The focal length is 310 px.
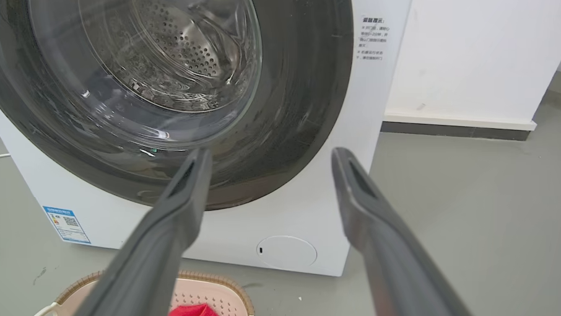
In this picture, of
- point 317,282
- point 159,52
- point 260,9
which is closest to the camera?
point 260,9

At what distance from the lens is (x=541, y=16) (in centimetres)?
82.1

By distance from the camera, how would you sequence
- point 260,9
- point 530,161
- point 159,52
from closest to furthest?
point 260,9 < point 159,52 < point 530,161

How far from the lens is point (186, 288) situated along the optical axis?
501 mm

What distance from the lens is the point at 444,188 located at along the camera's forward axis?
872 mm

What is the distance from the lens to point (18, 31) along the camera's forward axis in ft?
1.177

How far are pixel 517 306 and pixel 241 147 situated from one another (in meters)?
0.625

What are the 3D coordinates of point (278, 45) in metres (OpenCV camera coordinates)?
(-0.003, -0.124, 0.330)

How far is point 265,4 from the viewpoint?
1.010 ft

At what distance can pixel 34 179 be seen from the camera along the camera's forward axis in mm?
550

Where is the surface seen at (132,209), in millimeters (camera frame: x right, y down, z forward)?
(-279, 96, 570)

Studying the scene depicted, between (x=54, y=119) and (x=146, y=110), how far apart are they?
128 mm

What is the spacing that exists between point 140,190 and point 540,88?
45.81 inches

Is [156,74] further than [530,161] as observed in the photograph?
No

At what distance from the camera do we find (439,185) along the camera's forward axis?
0.884 metres

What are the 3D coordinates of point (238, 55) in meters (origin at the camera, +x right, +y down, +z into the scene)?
(-0.057, -0.139, 0.403)

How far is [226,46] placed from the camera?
0.407 metres

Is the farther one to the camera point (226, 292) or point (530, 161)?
point (530, 161)

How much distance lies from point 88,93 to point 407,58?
2.806ft

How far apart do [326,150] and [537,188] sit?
0.792 metres

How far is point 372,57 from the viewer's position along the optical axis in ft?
1.138

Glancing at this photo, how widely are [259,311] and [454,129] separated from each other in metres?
0.878

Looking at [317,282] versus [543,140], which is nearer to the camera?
[317,282]
